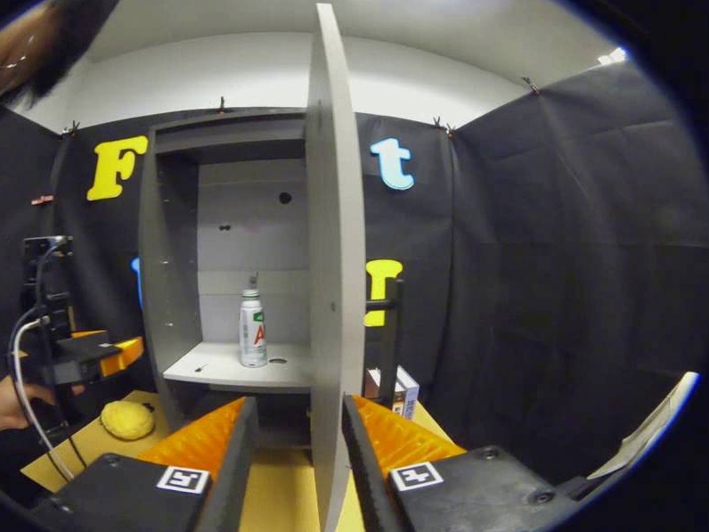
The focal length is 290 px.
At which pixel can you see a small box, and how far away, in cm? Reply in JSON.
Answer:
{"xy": [405, 388], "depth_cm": 71.5}

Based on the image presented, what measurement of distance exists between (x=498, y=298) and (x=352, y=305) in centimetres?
120.2

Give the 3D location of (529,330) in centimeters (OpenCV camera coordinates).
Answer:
(71.8, 27.8, 97.1)

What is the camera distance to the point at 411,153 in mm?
1416

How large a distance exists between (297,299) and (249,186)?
1.361 ft

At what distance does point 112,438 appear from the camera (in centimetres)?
46.1

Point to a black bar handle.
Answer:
(388,335)

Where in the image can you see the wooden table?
(276, 494)

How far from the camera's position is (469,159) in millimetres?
1362

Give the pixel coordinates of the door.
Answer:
(335, 281)

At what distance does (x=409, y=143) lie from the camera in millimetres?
1417

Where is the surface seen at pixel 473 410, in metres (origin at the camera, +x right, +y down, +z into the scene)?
(0.629, 0.785, 1.167)

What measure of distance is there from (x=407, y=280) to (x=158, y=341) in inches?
45.25

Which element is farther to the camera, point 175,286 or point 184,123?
point 175,286

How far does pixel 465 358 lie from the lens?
51.20 inches

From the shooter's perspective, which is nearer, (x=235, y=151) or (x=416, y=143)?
(x=235, y=151)

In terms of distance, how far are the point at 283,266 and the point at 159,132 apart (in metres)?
0.541

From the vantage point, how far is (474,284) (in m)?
1.325

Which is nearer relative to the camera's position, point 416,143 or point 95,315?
point 95,315

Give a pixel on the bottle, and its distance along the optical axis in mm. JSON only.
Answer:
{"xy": [254, 327], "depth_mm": 622}

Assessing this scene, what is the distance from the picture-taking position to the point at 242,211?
786mm

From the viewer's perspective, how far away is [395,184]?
1.365m
